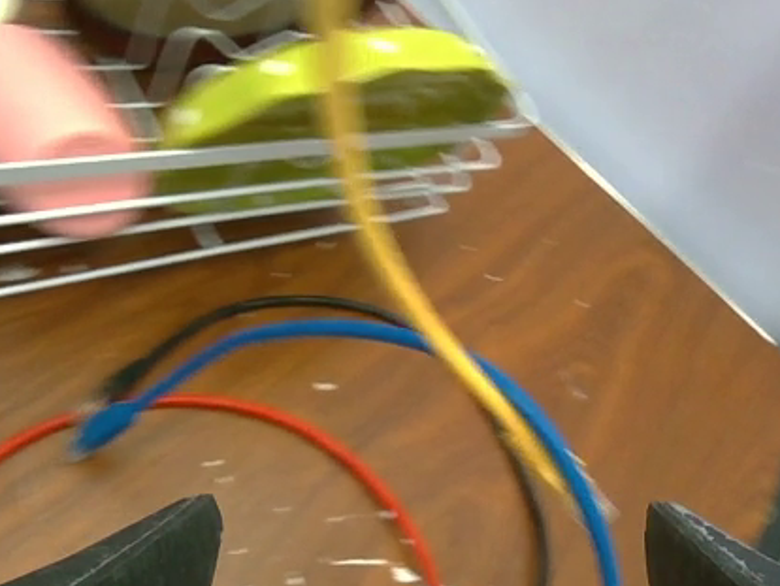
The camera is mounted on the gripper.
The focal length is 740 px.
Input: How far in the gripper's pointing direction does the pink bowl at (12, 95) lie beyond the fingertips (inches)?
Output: 9.1
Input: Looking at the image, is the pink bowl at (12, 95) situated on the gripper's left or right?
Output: left
